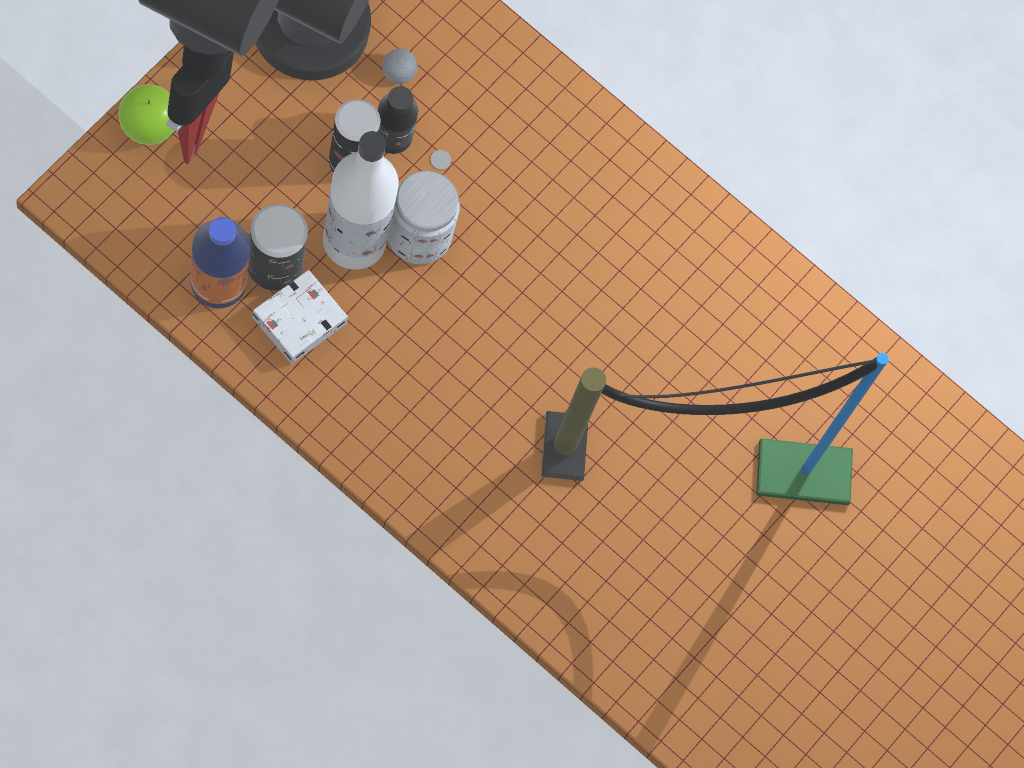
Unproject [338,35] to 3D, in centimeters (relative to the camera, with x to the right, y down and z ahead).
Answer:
(-20.4, -40.9, 379.4)

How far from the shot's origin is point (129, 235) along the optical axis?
3.84m

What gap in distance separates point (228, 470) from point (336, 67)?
2.685ft

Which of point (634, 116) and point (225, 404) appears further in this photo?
point (225, 404)

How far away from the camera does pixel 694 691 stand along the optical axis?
12.277ft

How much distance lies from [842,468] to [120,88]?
4.550ft

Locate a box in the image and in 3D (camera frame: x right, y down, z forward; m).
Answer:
(300, 316), at (-0.249, -0.079, 3.802)

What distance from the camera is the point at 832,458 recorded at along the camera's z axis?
12.581 feet

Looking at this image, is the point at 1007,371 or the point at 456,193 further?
the point at 1007,371

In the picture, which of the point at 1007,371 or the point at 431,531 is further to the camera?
the point at 1007,371

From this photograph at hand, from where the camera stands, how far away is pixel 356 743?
4.42 meters

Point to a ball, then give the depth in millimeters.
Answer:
[399, 66], 3902 millimeters

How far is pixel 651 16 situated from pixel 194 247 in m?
1.30

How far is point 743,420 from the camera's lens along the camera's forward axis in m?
3.85

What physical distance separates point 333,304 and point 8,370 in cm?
87.8

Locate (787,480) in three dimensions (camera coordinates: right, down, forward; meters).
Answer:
(0.325, 0.114, 3.820)

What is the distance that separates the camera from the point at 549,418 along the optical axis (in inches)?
150.02

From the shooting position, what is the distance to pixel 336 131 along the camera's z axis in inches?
148.84

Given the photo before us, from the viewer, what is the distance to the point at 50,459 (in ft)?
14.76
